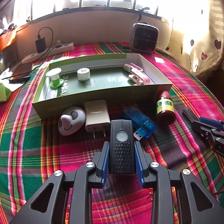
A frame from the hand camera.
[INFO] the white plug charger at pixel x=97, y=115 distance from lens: 13.6 cm
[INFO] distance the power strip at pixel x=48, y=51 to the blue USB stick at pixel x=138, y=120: 45.9 cm
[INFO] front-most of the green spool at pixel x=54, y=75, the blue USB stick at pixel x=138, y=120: the blue USB stick
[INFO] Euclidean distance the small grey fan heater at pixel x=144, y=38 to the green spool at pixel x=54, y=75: 36.8 cm
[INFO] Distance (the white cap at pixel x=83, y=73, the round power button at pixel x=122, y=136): 15.2 cm
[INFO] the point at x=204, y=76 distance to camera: 46.6 cm
